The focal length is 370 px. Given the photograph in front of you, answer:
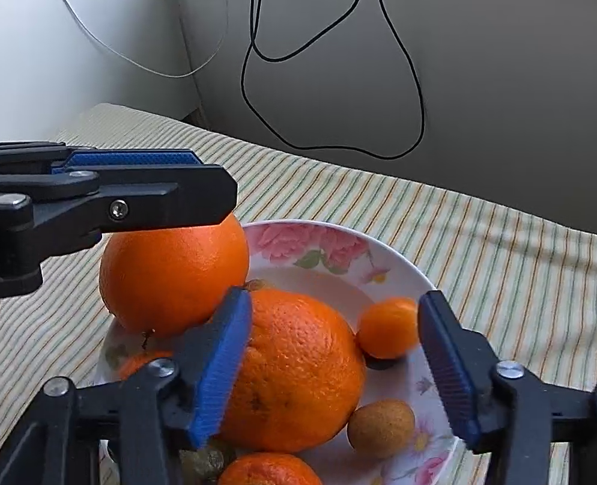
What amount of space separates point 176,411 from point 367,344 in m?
0.10

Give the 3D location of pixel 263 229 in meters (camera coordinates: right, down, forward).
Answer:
(-0.020, -0.007, 0.212)

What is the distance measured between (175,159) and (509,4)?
358mm

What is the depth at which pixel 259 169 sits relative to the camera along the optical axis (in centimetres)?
29.7

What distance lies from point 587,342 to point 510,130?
0.30 metres

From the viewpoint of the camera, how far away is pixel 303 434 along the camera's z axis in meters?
0.12

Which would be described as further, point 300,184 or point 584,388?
point 300,184

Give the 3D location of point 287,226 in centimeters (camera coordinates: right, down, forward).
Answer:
(-0.6, -0.9, 21.0)

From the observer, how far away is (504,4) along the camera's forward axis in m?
0.27

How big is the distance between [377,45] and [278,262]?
320mm

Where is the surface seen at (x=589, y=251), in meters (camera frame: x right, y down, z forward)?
(0.189, 0.011, 0.188)

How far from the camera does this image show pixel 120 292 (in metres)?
0.14

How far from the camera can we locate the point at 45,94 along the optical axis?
0.40 meters

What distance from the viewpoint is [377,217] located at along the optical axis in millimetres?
246

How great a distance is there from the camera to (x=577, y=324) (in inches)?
6.40

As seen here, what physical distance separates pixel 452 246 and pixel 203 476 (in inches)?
7.46

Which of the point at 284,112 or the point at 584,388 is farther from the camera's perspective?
the point at 284,112

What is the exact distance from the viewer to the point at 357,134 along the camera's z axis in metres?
0.50

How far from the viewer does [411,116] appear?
0.44 metres

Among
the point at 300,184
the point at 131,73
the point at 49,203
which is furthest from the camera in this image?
the point at 131,73

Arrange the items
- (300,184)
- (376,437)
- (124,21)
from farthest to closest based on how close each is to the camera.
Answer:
1. (124,21)
2. (300,184)
3. (376,437)

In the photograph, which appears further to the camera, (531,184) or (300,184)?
(531,184)

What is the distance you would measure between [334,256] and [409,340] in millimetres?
69
